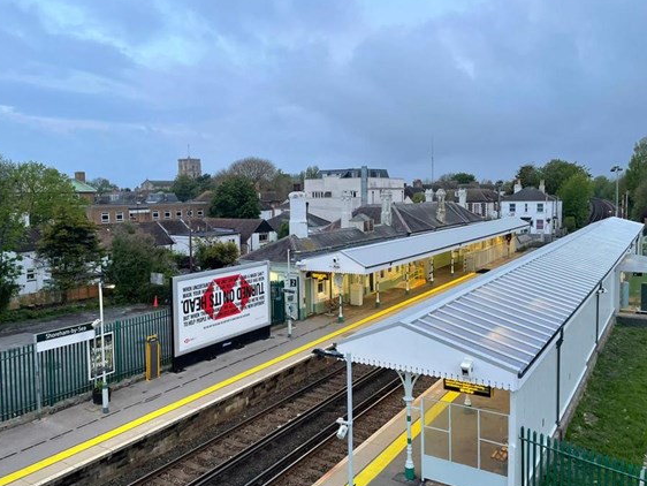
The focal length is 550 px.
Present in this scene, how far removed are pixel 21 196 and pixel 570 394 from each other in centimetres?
4073

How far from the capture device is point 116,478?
38.5 feet

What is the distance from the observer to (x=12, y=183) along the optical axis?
34398mm

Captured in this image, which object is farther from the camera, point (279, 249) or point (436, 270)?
point (436, 270)

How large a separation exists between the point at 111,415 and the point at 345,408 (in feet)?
19.9

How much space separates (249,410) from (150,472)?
152 inches

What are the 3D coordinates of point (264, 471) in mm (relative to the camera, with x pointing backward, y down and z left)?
(-11658, 4795, 1241)

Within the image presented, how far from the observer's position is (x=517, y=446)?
8.78 meters

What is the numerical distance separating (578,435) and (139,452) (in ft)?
31.4

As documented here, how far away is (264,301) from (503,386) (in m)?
12.6

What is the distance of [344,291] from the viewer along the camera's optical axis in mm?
26875

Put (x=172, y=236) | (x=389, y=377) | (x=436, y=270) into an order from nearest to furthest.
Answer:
(x=389, y=377), (x=436, y=270), (x=172, y=236)

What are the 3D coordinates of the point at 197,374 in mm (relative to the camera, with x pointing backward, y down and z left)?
(-16400, 3883, 3708)

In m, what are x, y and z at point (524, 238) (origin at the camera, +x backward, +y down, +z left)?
(-56.96, -0.41, -20.78)

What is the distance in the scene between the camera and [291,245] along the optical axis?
25767 millimetres

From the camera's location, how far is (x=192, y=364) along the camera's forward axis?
1719cm

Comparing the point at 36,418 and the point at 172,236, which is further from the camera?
the point at 172,236

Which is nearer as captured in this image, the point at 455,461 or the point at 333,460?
the point at 455,461

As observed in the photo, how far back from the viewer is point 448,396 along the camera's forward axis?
13.6m

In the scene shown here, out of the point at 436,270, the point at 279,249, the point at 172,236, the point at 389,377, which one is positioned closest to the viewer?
the point at 389,377

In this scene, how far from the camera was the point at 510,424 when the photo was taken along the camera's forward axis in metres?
8.72

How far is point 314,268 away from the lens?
2350cm

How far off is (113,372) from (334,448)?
21.5ft
